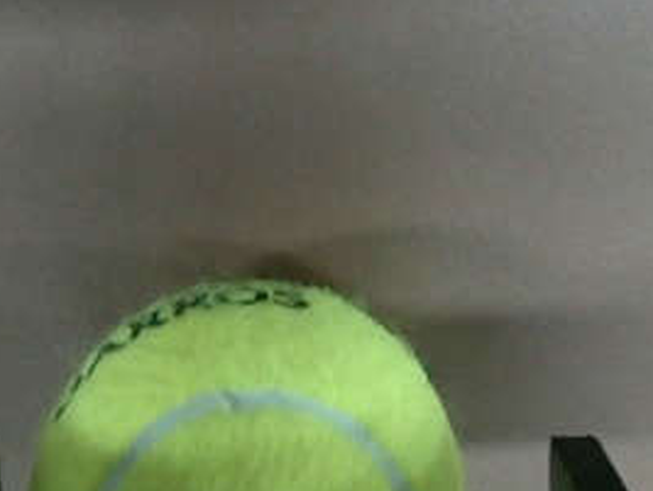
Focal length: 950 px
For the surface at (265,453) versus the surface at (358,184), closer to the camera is the surface at (265,453).
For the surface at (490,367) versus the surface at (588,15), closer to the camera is the surface at (588,15).
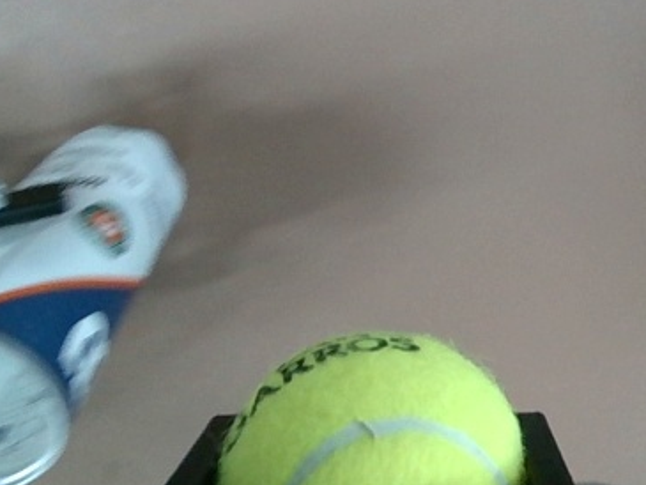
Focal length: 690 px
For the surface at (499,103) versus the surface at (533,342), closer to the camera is the surface at (499,103).
